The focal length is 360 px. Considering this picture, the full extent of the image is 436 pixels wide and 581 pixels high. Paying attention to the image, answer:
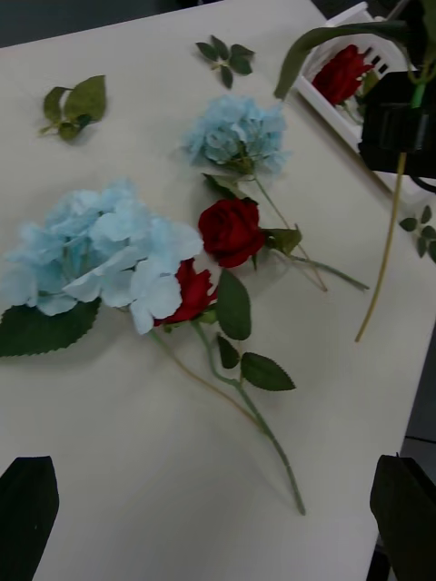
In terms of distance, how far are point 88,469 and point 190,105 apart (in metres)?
0.501

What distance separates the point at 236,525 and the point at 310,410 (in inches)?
6.14

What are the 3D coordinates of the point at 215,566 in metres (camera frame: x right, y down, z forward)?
(0.000, 0.253, 0.322)

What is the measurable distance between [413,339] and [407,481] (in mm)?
583

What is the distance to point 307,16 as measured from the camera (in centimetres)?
87.3

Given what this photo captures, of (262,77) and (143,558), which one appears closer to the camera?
(143,558)

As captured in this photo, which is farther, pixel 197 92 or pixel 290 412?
pixel 197 92

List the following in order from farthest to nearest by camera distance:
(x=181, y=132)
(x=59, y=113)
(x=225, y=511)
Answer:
(x=181, y=132), (x=59, y=113), (x=225, y=511)

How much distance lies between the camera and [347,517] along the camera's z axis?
0.407 metres

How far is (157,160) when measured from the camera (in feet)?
1.534

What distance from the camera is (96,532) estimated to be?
0.289 m

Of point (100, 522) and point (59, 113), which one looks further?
point (59, 113)

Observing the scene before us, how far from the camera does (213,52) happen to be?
0.610m

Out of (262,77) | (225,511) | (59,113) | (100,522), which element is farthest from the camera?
(262,77)

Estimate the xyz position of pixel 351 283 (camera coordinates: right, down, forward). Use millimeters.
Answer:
(217, -11, 568)

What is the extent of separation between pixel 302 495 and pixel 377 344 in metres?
0.260

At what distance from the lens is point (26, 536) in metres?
0.086

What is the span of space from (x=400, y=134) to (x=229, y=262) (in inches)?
9.30

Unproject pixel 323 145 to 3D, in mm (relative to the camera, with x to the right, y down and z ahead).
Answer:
(208, -281, 685)

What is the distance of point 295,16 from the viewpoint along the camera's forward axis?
0.841 m

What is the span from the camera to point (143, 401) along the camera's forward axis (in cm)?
34.6

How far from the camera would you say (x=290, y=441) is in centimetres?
40.7

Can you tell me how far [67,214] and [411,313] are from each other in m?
0.577
